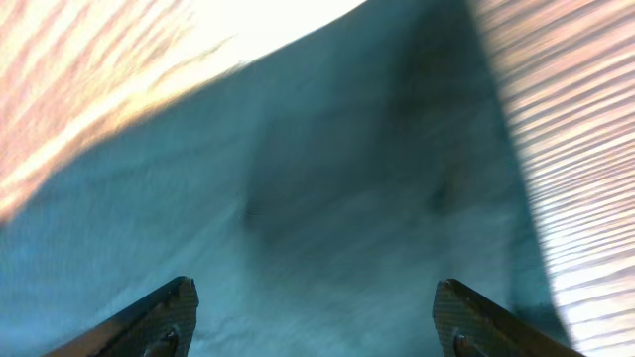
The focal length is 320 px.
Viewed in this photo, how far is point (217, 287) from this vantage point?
17.8 centimetres

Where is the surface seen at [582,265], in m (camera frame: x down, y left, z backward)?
(0.037, -0.113, -0.134)

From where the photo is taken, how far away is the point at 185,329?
8.8 cm

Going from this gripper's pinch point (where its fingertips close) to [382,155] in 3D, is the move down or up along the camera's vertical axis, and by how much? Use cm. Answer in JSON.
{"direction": "up", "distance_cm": 4.4}

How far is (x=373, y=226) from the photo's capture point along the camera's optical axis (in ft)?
0.47

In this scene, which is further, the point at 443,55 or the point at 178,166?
the point at 178,166

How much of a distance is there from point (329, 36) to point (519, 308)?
14.8 centimetres

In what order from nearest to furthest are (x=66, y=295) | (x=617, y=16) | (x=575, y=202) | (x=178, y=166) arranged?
(x=617, y=16), (x=575, y=202), (x=178, y=166), (x=66, y=295)

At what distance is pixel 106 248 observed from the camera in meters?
0.18

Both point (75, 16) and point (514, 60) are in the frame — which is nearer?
point (514, 60)

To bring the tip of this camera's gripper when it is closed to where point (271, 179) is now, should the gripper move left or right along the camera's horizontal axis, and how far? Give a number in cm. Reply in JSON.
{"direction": "left", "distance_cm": 1.9}

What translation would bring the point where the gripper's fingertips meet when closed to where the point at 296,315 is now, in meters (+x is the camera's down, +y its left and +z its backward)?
(0.042, 0.010, -0.082)

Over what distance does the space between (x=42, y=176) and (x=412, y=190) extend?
0.19 meters

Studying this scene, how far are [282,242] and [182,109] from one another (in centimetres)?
7.5

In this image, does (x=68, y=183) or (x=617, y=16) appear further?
(x=68, y=183)

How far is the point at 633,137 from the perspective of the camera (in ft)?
0.36

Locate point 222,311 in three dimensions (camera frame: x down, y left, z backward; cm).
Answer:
(7.8, 5.4, -18.7)

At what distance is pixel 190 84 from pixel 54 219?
0.411 feet

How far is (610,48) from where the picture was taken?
100 mm

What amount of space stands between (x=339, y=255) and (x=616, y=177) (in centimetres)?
11.1

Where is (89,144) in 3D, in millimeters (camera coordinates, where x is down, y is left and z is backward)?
(-16, 108, -153)

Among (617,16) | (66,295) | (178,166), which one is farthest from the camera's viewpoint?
(66,295)

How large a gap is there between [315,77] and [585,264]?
0.448ft

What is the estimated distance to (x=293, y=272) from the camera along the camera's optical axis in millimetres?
163

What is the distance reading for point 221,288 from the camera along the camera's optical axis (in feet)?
0.58

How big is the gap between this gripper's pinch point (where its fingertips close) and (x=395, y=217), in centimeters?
6.0

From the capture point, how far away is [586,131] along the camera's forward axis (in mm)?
111
